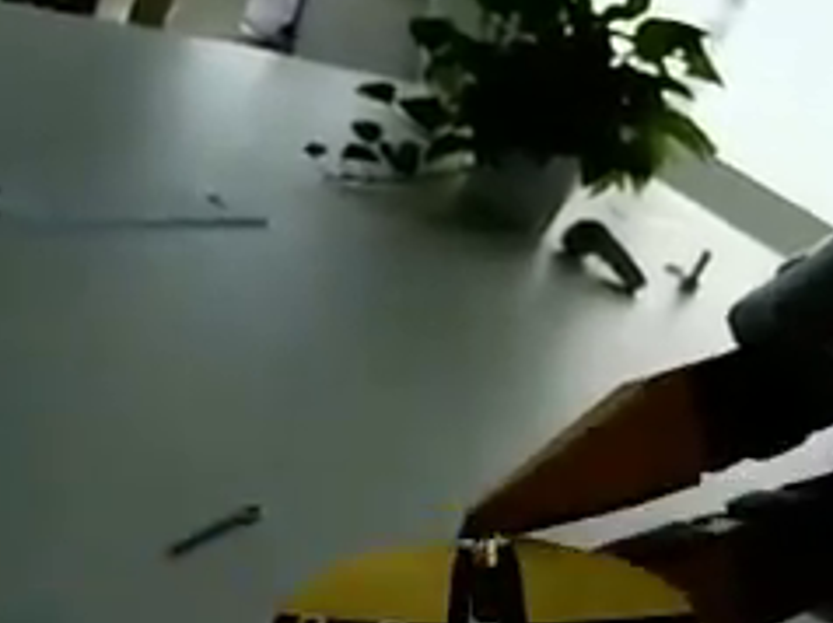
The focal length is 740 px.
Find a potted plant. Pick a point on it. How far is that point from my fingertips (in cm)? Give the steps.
Where the fingertips would meet: pixel (491, 565), depth ≈ 11.6 cm
Potted plant: pixel (547, 96), depth ≈ 89.6 cm
Ahead = object depth - fingertip depth = 89.6 - 11.6 = 78.0 cm
Right of the fingertips ≈ 9.1 cm
Down from the fingertips ≈ -20.8 cm
Distance = sqrt(ahead^2 + right^2 + down^2) = sqrt(78.0^2 + 9.1^2 + (-20.8)^2) = 81.2 cm
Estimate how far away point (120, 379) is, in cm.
35.7
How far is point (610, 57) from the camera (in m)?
0.919
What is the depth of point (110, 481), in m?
0.291
